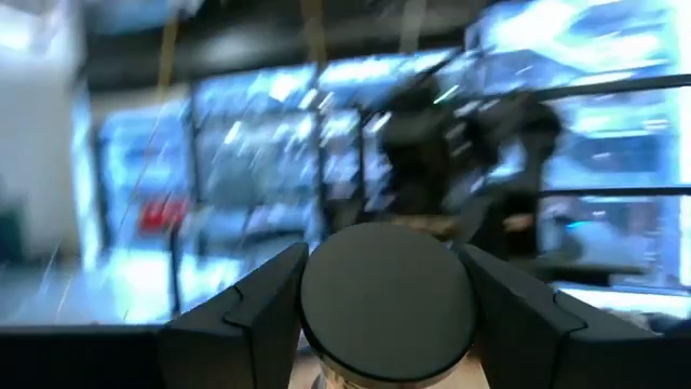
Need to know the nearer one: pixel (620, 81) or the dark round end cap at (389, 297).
dark round end cap at (389, 297)

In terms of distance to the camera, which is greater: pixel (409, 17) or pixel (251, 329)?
pixel (409, 17)

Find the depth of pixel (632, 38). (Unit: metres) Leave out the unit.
2.56

